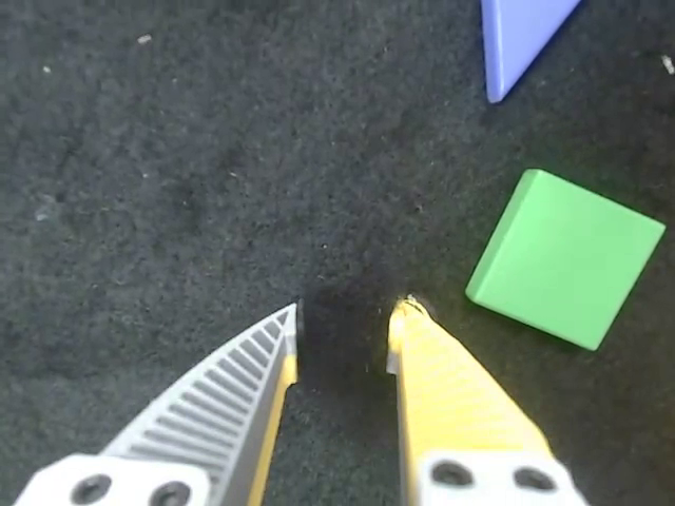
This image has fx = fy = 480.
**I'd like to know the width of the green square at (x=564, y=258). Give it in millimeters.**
39 millimeters

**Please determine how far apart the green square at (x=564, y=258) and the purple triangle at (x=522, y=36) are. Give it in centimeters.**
5.8 centimeters

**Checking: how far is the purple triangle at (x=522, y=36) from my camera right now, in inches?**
4.7 inches

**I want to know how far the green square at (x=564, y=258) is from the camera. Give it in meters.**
0.128 meters

